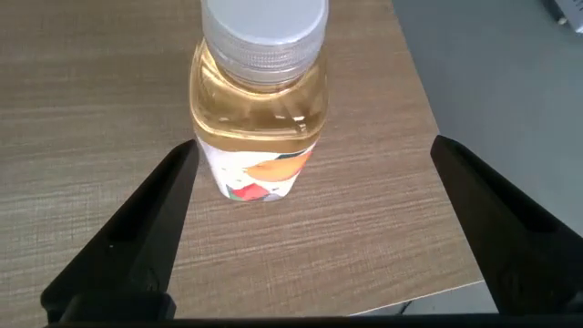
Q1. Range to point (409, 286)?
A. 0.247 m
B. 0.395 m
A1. A. 0.247 m

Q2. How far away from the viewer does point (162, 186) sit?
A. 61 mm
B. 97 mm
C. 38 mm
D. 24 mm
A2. B. 97 mm

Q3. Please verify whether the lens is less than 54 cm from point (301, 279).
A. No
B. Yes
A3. B. Yes

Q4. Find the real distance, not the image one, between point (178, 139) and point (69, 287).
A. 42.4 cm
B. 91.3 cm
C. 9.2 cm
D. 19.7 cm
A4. D. 19.7 cm

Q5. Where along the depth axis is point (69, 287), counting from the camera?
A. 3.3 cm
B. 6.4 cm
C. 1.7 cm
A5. B. 6.4 cm

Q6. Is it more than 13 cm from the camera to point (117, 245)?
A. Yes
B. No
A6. B. No

